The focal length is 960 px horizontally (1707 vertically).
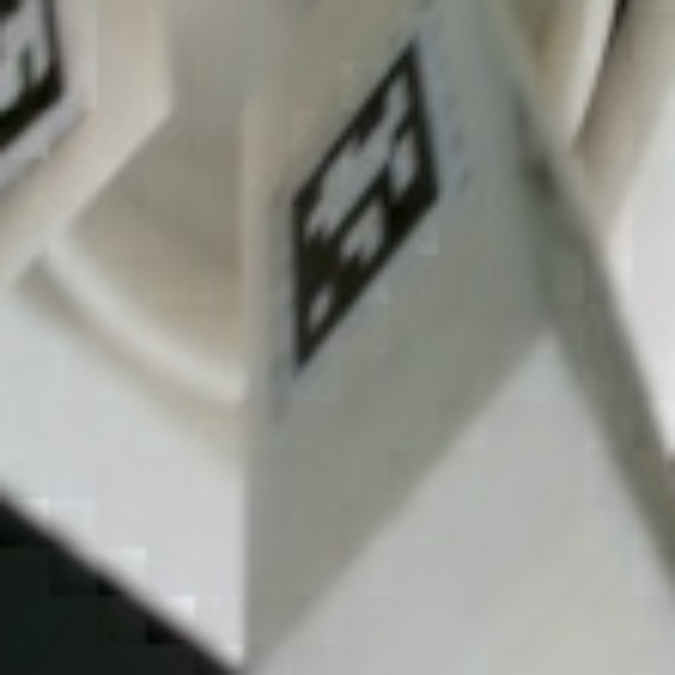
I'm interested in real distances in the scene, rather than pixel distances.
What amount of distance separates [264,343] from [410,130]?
0.022m

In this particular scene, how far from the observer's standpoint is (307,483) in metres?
0.093

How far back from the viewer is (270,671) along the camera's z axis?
0.086 metres

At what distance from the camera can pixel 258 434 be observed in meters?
0.104

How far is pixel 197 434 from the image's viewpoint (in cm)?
15.6

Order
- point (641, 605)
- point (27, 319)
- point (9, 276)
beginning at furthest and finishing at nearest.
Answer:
point (27, 319), point (9, 276), point (641, 605)

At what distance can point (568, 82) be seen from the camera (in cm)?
13.7

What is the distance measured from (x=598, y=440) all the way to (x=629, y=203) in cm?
6.4

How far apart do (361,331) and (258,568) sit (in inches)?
0.66

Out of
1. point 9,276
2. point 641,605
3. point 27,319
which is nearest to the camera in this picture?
point 641,605

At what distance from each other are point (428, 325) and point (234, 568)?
0.263ft

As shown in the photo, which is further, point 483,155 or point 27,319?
point 27,319

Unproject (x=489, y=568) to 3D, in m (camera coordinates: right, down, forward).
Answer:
(0.013, 0.011, 0.081)

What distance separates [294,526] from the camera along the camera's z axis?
0.092m

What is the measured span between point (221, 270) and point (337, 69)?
4.9cm

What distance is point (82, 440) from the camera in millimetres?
157

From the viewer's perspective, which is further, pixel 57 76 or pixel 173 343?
pixel 173 343

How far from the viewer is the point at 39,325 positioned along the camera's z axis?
0.501 ft

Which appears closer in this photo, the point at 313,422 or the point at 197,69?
the point at 313,422

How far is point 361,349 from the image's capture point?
3.77 inches

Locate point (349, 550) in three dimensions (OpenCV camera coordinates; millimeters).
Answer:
(1, 11, 84)

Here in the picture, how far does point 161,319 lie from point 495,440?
8.7cm

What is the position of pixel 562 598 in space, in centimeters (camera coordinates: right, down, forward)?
(1.9, 1.3, 8.1)
